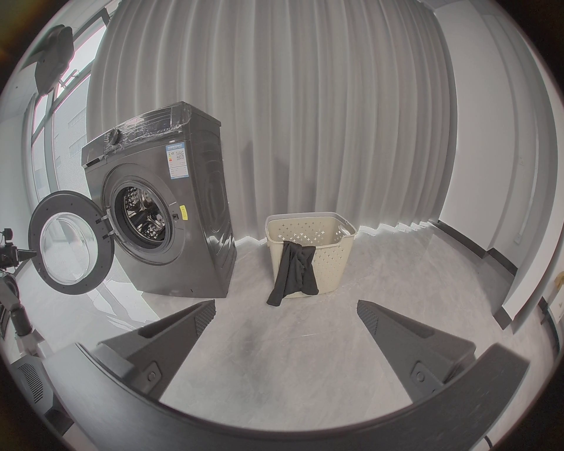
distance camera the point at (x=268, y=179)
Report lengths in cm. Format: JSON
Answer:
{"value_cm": 104}
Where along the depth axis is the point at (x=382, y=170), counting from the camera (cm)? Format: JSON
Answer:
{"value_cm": 105}
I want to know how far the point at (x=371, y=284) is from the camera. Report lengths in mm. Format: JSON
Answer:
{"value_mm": 759}
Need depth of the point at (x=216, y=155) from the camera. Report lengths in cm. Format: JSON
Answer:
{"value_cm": 66}
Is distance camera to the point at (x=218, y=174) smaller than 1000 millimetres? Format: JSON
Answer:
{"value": true}
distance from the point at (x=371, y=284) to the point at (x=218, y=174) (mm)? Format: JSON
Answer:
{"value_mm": 1010}
